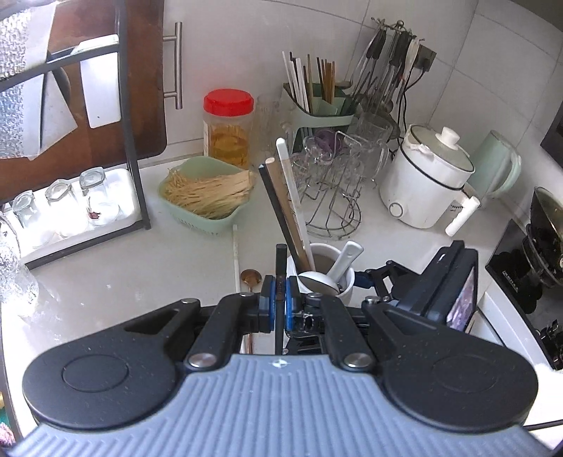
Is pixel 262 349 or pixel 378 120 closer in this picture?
pixel 262 349

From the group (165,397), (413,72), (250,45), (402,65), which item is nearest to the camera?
(165,397)

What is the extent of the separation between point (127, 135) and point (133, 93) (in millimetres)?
115

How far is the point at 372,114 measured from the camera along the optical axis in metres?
0.554

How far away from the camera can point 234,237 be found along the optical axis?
1.405 feet

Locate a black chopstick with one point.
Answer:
[280,271]

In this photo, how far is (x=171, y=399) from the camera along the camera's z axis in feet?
0.142

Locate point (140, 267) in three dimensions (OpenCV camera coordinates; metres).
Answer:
(-0.212, 0.069, 0.353)

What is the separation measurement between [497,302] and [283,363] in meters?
0.657

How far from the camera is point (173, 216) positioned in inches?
17.10

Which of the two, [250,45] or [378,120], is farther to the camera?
[378,120]

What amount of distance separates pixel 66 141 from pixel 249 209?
350 millimetres

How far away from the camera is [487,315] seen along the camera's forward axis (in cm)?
45.5

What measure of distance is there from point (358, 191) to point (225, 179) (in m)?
0.326

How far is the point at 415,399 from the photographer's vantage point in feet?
0.136

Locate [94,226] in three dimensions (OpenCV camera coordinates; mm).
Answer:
(-308, 8, 356)

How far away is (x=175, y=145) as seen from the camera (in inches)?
20.20

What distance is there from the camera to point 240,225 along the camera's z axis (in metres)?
0.453
